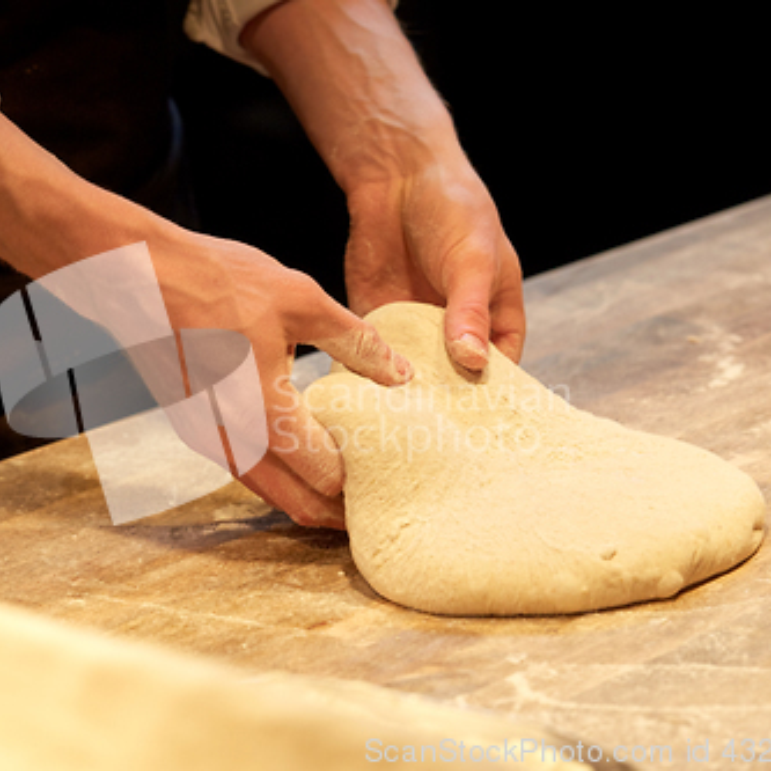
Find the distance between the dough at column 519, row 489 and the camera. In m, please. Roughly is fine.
Depth: 0.86 m.

